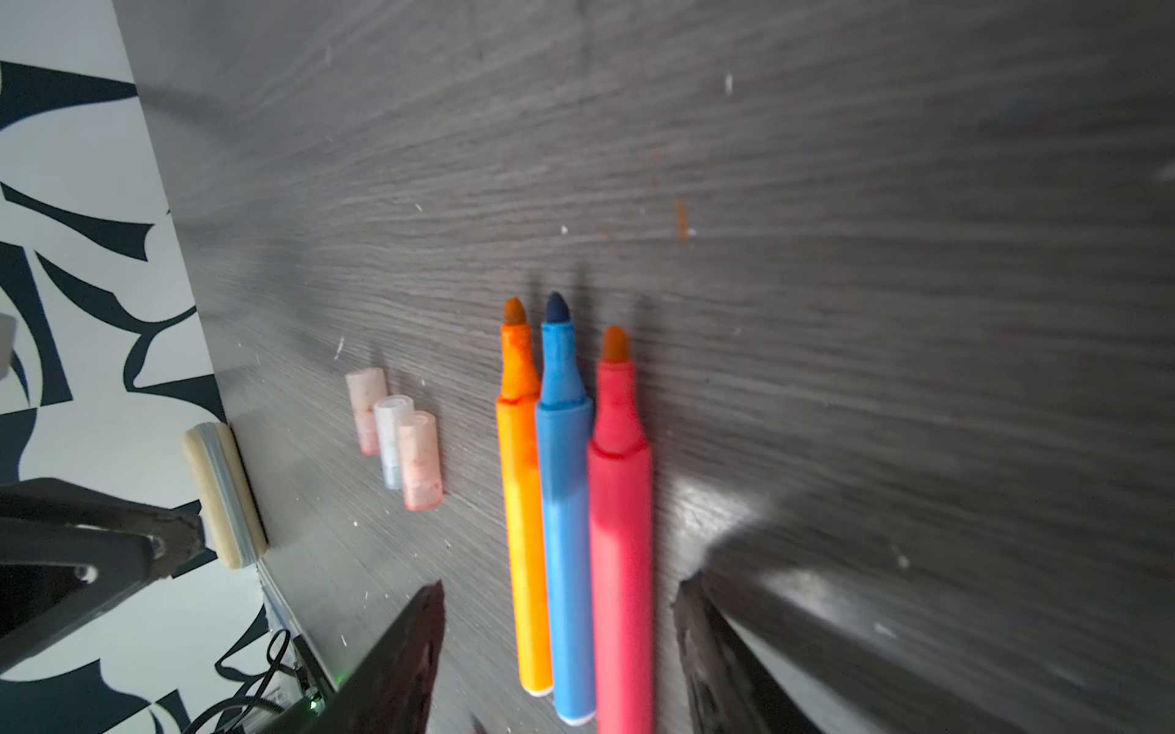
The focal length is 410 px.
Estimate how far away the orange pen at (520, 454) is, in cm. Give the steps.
True span ≈ 12.1 cm
Opposite edges: (514, 298), (530, 693)
Apparent span = √((530 − 514)² + (693 − 298)²) = 395 px
Distance = focal length × true span / apparent span = 410 × 12.1 / 395 = 12.6 cm
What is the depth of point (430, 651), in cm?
8.8
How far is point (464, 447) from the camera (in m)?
0.16
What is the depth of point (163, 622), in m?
0.59
